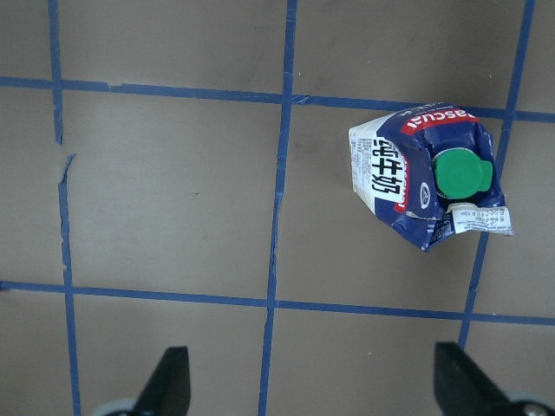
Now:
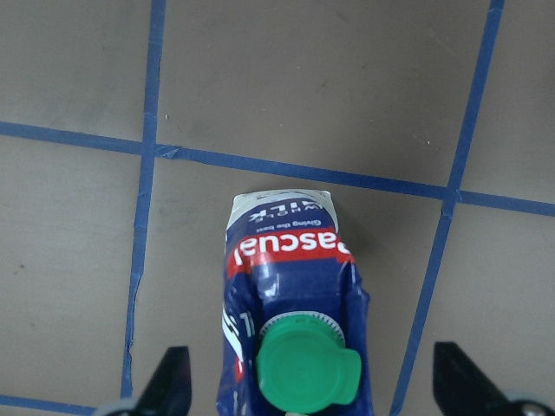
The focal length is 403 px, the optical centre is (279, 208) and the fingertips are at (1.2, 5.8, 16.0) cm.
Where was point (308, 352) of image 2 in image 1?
[463, 164]
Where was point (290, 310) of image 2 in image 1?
[447, 148]
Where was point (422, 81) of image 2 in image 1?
[483, 30]
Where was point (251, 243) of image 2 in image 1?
[418, 118]
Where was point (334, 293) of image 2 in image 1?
[470, 137]
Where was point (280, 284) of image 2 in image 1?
[440, 135]
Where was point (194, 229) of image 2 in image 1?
[320, 156]
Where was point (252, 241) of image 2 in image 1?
[418, 117]
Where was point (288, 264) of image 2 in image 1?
[442, 126]
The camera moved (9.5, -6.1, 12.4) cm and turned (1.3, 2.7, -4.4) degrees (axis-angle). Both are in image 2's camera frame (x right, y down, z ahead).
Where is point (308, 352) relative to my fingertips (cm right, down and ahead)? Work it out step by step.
Same point in image 1: (463, 164)
Lens distortion: small
Corrected for the turn = (463, 164) rotated by (-1.3, -2.7, 4.4) degrees = (443, 187)
Disparity in y = 187 - 352 = -165 px
Pixels from centre = 187 - 208 = -21 px
Depth = (focal length * move down - pixels from centre * move ahead) / disparity = (403 * (-6.1) - (-21) * 12.4) / (-165) = (-2458.3 - (-260.4)) / (-165) = -2197.9 / (-165) = 13.3 cm
Right of the camera = (x - centre x) * depth / focal length = (308 - 279) * 13.3 / 403 = 1.0 cm
Down from the camera = (y - centre y) * depth / focal length = (352 - 208) * 13.3 / 403 = 4.8 cm
From the fingertips = (right, down, depth) - fingertips = (1.0, 4.8, 13.3) - (1.2, 5.8, 16.0) = (-0.2, -1.0, -2.7) cm
Between the fingers? maybe
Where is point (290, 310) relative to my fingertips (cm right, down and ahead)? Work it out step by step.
Same point in image 1: (447, 148)
Lens distortion: small
Corrected for the turn = (447, 148) rotated by (-1.3, -2.7, 4.4) degrees = (428, 170)
Disparity in y = 170 - 310 = -140 px
Pixels from centre = 170 - 208 = -38 px
Depth = (focal length * move down - pixels from centre * move ahead) / disparity = (403 * (-6.1) - (-38) * 12.4) / (-140) = (-2458.3 - (-471.2)) / (-140) = -1987.1 / (-140) = 14.2 cm
Right of the camera = (x - centre x) * depth / focal length = (290 - 279) * 14.2 / 403 = 0.4 cm
Down from the camera = (y - centre y) * depth / focal length = (310 - 208) * 14.2 / 403 = 3.6 cm
From the fingertips = (right, down, depth) - fingertips = (0.4, 3.6, 14.2) - (1.2, 5.8, 16.0) = (-0.8, -2.2, -1.8) cm
Between the fingers? no
